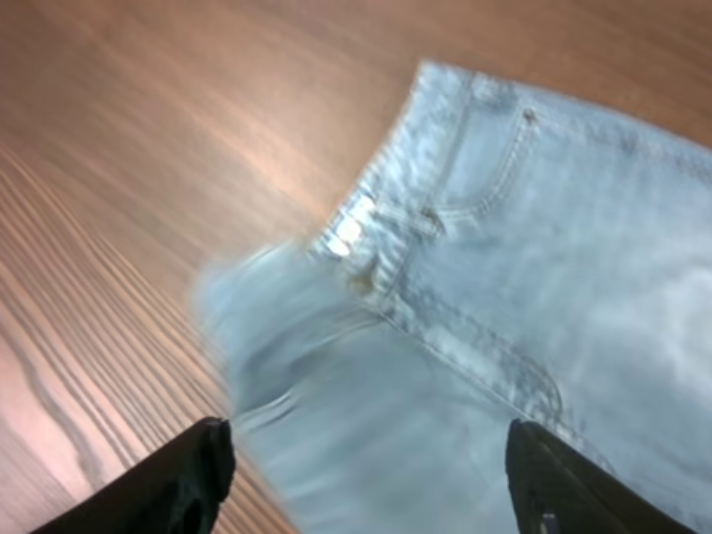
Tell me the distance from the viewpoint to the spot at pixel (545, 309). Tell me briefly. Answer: About 13.4 inches from the camera.
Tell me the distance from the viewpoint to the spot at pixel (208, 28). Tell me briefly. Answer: About 17.6 inches from the camera.
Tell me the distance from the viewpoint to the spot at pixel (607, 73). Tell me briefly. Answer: About 15.1 inches from the camera.
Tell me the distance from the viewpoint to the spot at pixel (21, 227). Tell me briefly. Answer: About 16.2 inches from the camera.
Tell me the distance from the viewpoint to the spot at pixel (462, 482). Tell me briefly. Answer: About 12.5 inches from the camera.
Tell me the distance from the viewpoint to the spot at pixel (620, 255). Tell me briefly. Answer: About 13.6 inches from the camera.
